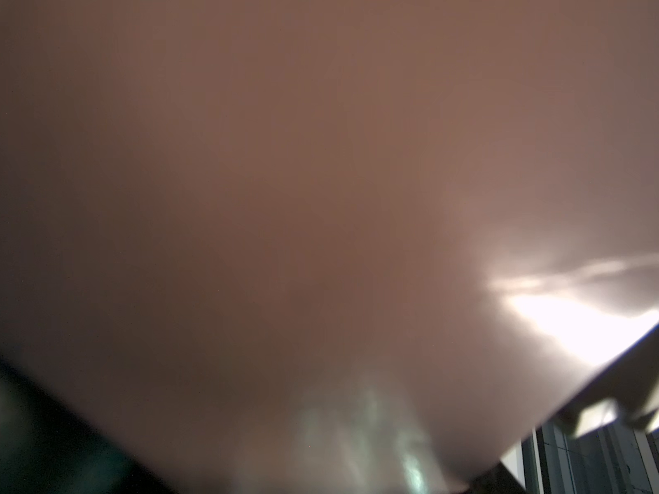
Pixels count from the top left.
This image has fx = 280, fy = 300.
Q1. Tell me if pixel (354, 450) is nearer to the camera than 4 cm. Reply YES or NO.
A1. NO

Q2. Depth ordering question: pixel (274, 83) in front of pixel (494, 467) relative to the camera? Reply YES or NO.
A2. YES

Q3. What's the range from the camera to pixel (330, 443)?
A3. 6.0 cm

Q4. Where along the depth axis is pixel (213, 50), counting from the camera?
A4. 3.1 cm

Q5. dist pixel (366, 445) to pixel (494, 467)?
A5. 4.1 cm

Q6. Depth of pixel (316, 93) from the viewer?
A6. 3.3 cm

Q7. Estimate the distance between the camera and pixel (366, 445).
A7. 6.1 cm

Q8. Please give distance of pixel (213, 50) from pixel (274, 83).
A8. 0.7 cm

